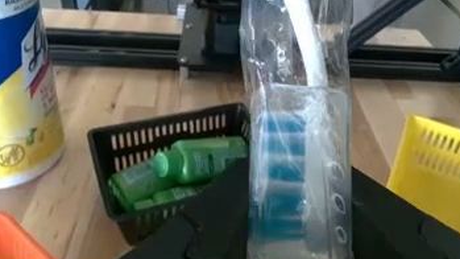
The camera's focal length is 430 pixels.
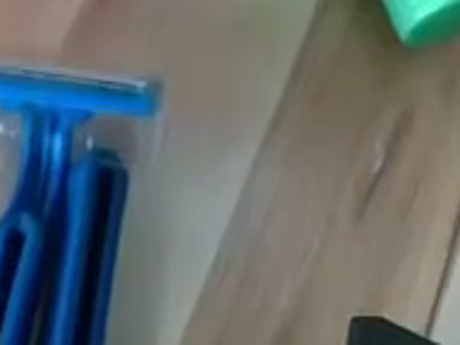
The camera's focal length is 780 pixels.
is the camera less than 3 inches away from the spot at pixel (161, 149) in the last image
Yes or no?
no
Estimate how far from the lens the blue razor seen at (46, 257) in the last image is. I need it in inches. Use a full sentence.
The estimated depth of the blue razor seen at (46, 257) in the last image from the camera is 5.2 inches.
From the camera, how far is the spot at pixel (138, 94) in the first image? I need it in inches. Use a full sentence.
From where the picture was taken, the spot at pixel (138, 94) in the first image is about 21.7 inches away.
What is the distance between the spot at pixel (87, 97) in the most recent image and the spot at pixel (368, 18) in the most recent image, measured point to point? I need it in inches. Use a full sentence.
The distance of the spot at pixel (87, 97) in the most recent image from the spot at pixel (368, 18) in the most recent image is about 2.5 inches.
